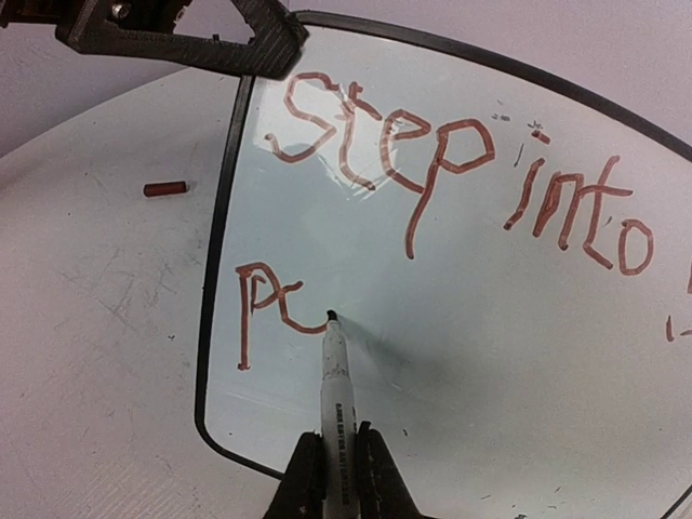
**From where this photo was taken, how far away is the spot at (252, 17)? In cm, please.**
10.0 centimeters

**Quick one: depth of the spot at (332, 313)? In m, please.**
0.138 meters

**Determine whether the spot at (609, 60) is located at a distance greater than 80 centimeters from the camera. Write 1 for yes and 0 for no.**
0

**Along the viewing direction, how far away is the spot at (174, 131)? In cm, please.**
40.8 centimeters

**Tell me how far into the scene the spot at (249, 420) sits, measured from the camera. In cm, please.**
16.2 centimeters

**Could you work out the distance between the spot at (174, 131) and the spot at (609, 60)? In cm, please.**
57.7 centimeters

